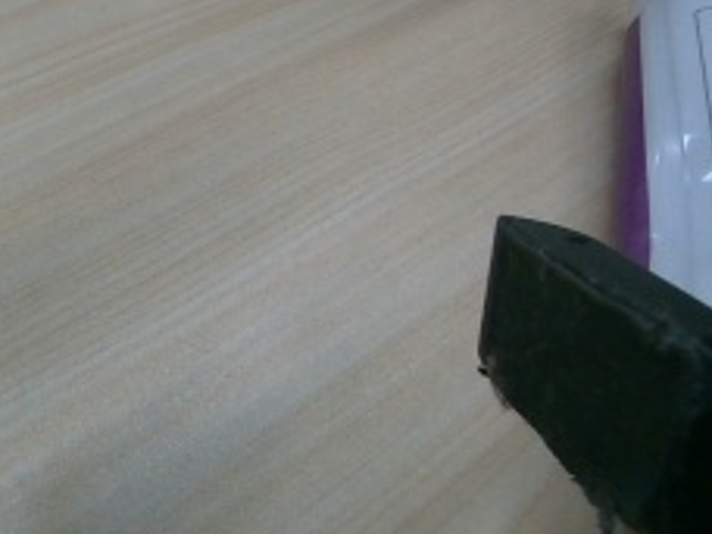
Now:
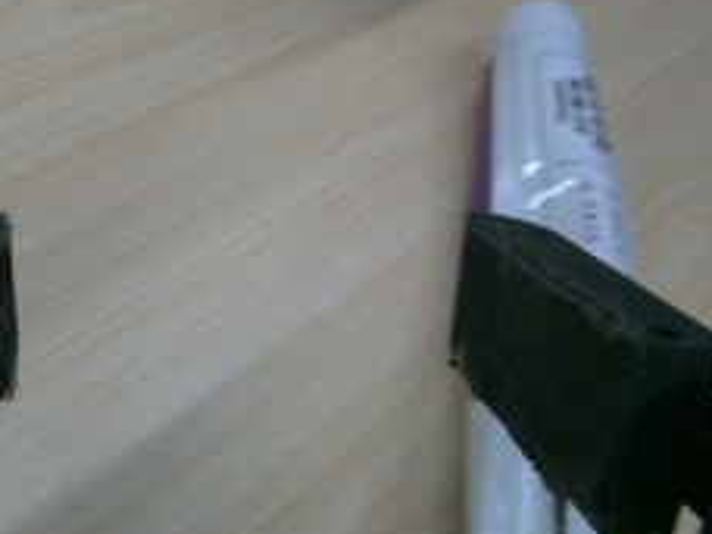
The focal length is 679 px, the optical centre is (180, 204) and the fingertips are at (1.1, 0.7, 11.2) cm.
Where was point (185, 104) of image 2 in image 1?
[293, 72]
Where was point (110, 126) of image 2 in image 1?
[215, 95]
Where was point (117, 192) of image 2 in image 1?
[225, 164]
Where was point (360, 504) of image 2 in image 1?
[507, 505]
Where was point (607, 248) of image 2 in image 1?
out of view
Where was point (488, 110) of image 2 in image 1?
[638, 75]
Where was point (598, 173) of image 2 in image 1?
out of view
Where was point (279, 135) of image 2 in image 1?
[397, 104]
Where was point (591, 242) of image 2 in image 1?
out of view
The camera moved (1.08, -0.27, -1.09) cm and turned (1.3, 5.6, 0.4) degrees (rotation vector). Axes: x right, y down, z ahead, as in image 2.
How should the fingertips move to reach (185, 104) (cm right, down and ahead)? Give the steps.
In image 1: (293, 72)
Lens distortion: small
With the camera's turn undone = (293, 72) rotated by (-1.3, -5.6, -0.4) degrees = (225, 89)
Parallax in x = 225 - 185 = 40 px
Pixels from centre = 225 - 180 = 45 px
Depth = (focal length × move right - pixels from centre × move ahead) / parallax = (679 × 1.08 - 45 × (-1.09)) / 40 = (733.32 - (-49.05)) / 40 = 782.37 / 40 = 19.6 cm
Right of the camera = (x - centre x) × depth / focal length = (185 - 180) × 19.6 / 679 = 0.1 cm
Down from the camera = (y - centre y) × depth / focal length = (104 - 204) × 19.6 / 679 = -2.9 cm
From the fingertips = (right, down, depth) - fingertips = (0.1, -2.9, 19.6) - (1.1, 0.7, 11.2) = (-1.0, -3.6, 8.4) cm
Would the fingertips close on that exact spot? no
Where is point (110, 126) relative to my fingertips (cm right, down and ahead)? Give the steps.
In image 1: (215, 95)
Lens distortion: small
With the camera's turn undone = (215, 95) rotated by (-1.3, -5.6, -0.4) degrees = (148, 111)
Parallax in x = 148 - 110 = 38 px
Pixels from centre = 148 - 180 = -32 px
Depth = (focal length × move right - pixels from centre × move ahead) / parallax = (679 × 1.08 - (-32) × (-1.09)) / 38 = (733.32 - 34.88) / 38 = 698.44 / 38 = 18.4 cm
Right of the camera = (x - centre x) × depth / focal length = (110 - 180) × 18.4 / 679 = -1.9 cm
Down from the camera = (y - centre y) × depth / focal length = (126 - 204) × 18.4 / 679 = -2.1 cm
From the fingertips = (right, down, depth) - fingertips = (-1.9, -2.1, 18.4) - (1.1, 0.7, 11.2) = (-3.0, -2.8, 7.2) cm
Would the fingertips close on that exact spot? no
